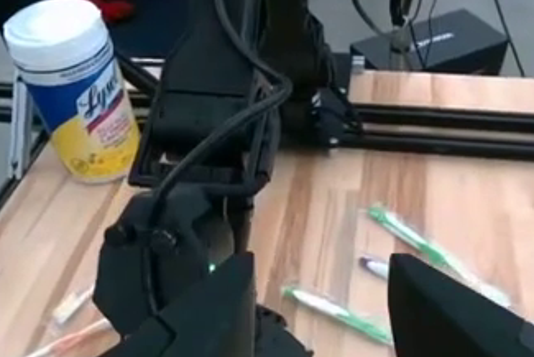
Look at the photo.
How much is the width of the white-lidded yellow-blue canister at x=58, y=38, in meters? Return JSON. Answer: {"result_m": 0.105}
